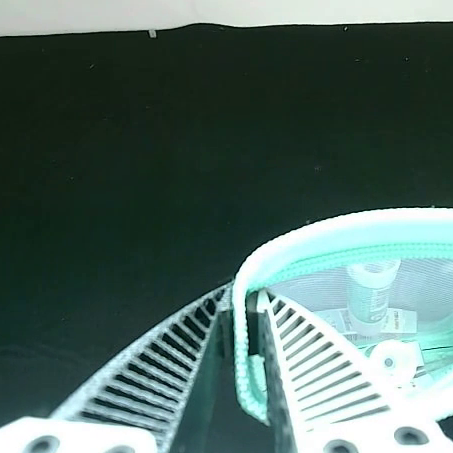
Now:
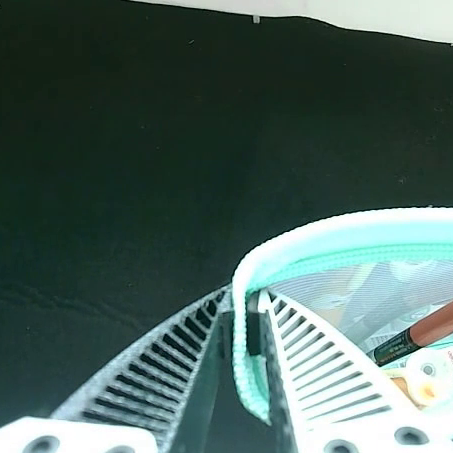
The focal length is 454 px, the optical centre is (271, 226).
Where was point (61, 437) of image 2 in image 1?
on the gripper
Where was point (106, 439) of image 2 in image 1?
on the gripper
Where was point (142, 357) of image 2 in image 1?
on the gripper
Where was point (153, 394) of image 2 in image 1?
on the gripper
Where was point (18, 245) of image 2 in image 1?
out of view
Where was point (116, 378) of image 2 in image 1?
on the gripper
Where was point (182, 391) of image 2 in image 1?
on the gripper
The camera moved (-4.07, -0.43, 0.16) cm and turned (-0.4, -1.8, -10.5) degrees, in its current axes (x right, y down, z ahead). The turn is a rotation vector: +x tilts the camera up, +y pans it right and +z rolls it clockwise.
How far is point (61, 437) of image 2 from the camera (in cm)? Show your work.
Match in image 1: it moves with the camera, so can't triangulate
Depth: about 7.2 cm
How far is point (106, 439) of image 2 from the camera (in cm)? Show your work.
Match in image 1: it moves with the camera, so can't triangulate
Depth: about 7.2 cm
